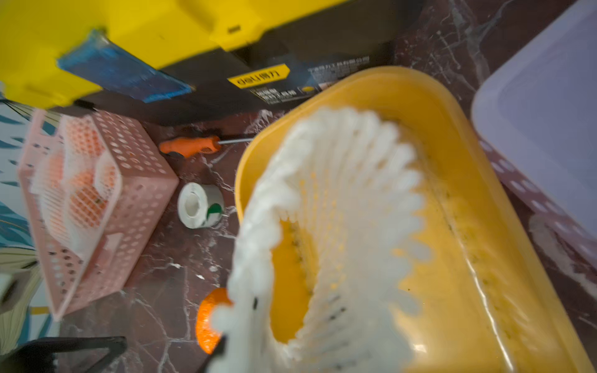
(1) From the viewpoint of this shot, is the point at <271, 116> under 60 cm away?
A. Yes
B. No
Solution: A.
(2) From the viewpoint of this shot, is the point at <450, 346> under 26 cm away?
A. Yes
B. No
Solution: A.
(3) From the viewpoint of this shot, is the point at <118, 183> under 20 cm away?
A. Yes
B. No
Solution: B.
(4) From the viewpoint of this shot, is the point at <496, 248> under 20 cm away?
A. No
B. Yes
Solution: B.
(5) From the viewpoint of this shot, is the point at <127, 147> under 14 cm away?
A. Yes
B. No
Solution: B.
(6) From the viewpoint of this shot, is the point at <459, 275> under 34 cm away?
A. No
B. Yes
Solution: B.
